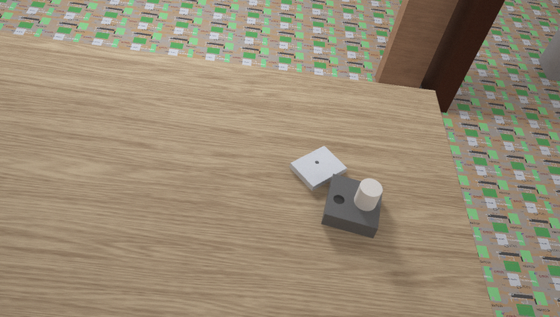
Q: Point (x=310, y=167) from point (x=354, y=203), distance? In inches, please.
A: 4.1
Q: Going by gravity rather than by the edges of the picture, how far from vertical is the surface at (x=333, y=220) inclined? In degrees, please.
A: 1
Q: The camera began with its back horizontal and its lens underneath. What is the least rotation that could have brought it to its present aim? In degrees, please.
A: 43
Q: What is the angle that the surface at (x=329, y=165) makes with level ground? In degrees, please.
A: 0
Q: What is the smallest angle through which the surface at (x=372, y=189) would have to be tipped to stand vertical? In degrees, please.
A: 90
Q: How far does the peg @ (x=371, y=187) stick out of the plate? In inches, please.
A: 1.4
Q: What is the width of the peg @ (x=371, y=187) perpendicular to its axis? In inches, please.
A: 1.4
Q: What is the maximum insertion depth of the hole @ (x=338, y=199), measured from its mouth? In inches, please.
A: 0.3
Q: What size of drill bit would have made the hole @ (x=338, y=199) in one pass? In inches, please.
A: 0.7
